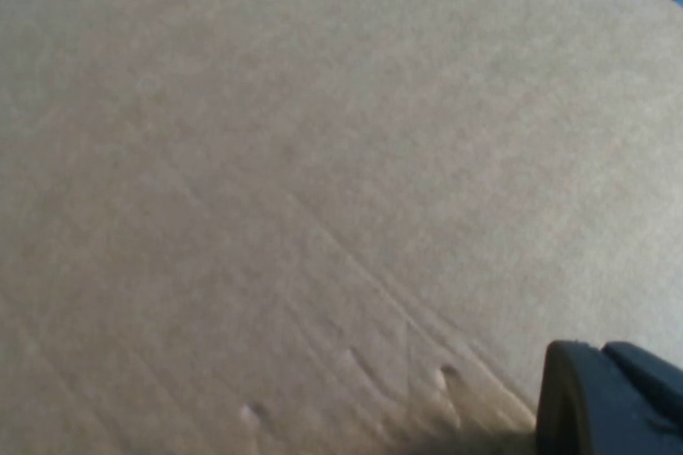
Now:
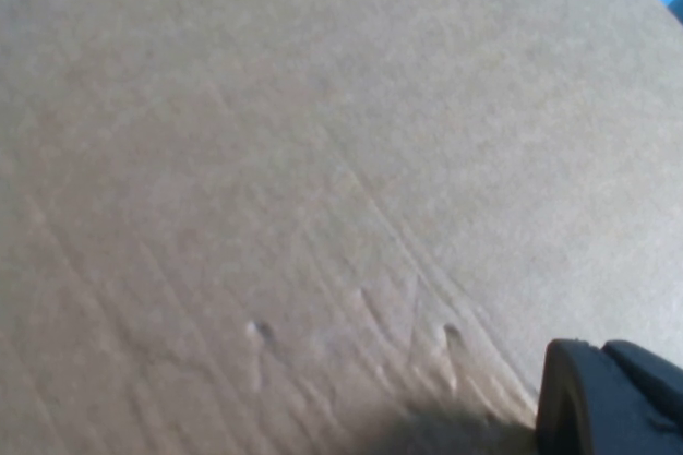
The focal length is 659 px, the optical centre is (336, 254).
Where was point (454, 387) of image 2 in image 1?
[459, 429]
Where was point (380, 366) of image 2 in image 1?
[379, 422]
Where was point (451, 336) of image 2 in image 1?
[449, 377]
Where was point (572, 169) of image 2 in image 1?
[555, 175]
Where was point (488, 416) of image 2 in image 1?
[498, 451]
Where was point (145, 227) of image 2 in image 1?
[132, 334]
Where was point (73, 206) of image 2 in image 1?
[62, 330]
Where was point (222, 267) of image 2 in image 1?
[209, 357]
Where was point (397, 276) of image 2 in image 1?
[386, 327]
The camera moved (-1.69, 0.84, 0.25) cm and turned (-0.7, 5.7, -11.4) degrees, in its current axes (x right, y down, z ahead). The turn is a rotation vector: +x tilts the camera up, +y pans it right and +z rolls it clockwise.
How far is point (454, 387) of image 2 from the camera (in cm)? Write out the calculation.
Same point in image 1: (459, 429)
Lens distortion: small
Without the rotation = (459, 429) rotated by (0.7, -5.7, 11.4) degrees = (357, 433)
Parallax in x = 357 - 454 = -97 px
Pixels from centre = 357 - 336 = 21 px
Depth = (focal length × move right - pixels from centre × move ahead) / parallax = (659 × (-1.69) - 21 × 0.25) / (-97) = (-1113.71 - 5.25) / (-97) = -1118.96 / (-97) = 11.5 cm
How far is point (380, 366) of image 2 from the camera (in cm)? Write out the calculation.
Same point in image 1: (379, 422)
Lens distortion: small
Without the rotation = (379, 422) rotated by (0.7, -5.7, 11.4) degrees = (281, 412)
Parallax in x = 281 - 380 = -99 px
Pixels from centre = 281 - 336 = -55 px
Depth = (focal length × move right - pixels from centre × move ahead) / parallax = (659 × (-1.69) - (-55) × 0.25) / (-99) = (-1113.71 - (-13.75)) / (-99) = -1099.96 / (-99) = 11.1 cm
